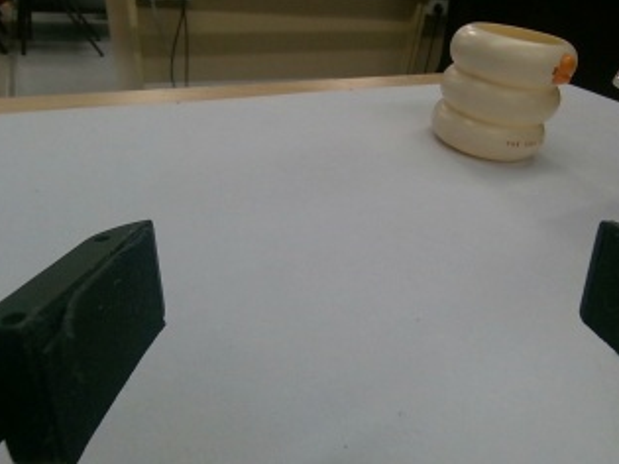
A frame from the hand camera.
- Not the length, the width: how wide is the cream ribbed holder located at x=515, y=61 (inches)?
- approximately 4 in
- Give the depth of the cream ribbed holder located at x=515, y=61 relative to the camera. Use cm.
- approximately 33 cm
